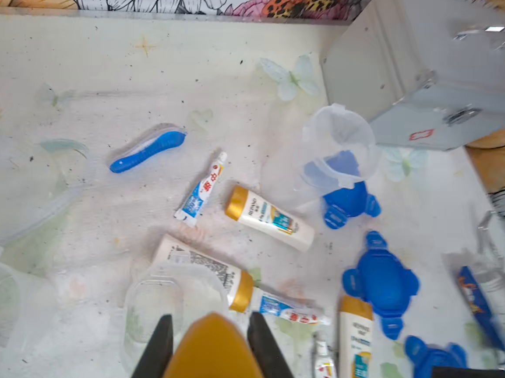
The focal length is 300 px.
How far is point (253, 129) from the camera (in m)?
0.441
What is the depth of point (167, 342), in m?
0.081
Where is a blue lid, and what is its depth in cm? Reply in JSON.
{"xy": [385, 284], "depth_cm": 40.7}
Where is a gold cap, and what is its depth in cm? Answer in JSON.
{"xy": [238, 198], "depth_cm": 37.3}
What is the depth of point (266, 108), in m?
0.463
